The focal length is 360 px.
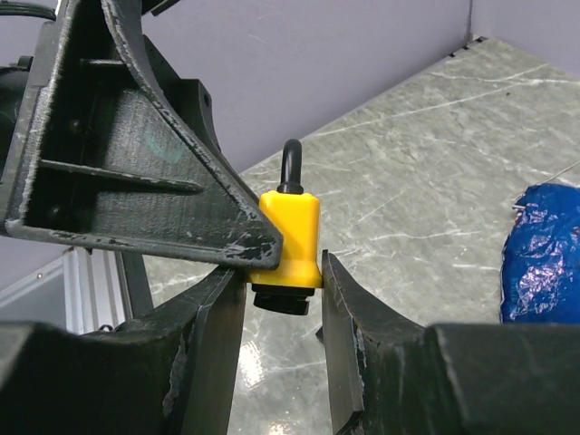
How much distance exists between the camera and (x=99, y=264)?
22.36 inches

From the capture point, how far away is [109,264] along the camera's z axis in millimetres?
563

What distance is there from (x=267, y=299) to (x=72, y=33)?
0.370 ft

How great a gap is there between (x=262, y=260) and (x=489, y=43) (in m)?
0.69

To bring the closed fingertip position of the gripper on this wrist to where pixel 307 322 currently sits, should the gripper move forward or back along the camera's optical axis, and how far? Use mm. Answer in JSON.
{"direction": "forward", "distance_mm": 279}

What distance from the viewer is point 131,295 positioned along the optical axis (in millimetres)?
526

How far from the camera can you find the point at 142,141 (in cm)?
12.5

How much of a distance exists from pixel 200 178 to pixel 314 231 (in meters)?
0.04

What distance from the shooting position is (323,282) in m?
0.13

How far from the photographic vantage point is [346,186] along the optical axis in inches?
20.73

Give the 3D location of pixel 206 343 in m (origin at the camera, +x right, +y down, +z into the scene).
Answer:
(-0.021, 0.029, 0.082)

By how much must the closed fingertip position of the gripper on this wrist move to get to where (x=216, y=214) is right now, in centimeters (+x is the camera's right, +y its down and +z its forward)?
(-2.2, -1.9, -2.9)

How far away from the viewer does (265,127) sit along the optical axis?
0.59m

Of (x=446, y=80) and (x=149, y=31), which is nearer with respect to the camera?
(x=149, y=31)

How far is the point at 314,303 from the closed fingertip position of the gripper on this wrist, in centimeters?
30.6

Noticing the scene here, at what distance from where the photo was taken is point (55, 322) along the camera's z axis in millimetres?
526

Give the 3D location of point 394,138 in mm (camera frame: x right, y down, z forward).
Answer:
(152, -120, 554)

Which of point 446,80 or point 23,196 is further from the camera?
point 446,80

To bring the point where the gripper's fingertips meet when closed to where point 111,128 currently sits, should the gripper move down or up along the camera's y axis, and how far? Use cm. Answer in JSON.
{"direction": "up", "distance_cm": 4.9}

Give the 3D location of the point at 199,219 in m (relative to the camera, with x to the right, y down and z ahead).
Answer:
(-0.033, 0.001, 0.120)

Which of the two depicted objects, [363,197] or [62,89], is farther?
[363,197]

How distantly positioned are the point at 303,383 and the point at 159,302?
0.780 ft

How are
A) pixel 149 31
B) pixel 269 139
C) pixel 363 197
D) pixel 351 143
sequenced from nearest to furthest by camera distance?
pixel 149 31 < pixel 363 197 < pixel 351 143 < pixel 269 139

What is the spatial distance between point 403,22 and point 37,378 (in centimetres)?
67.1

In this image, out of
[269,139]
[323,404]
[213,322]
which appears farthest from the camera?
[269,139]

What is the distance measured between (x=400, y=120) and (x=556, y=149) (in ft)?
0.71

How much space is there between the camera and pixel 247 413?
1.278 ft
